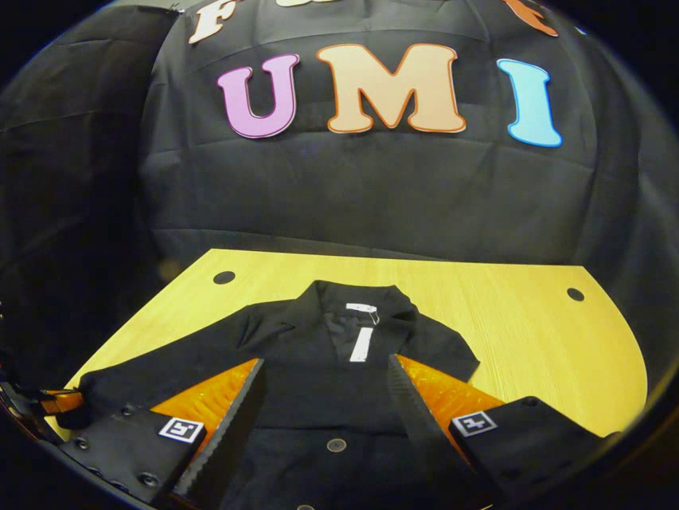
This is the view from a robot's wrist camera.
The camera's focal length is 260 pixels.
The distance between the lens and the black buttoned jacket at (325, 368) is 13.1 inches.
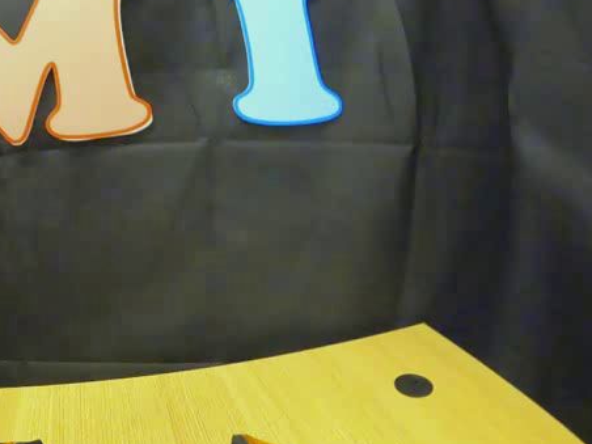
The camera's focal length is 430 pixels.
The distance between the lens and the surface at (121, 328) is 23.3 inches.
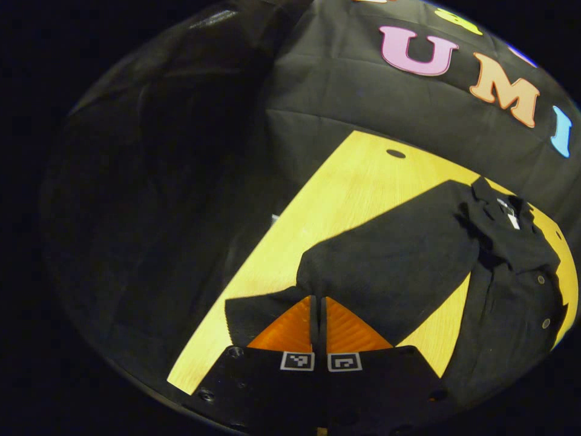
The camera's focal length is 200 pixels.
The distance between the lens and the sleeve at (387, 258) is 7.1 inches.
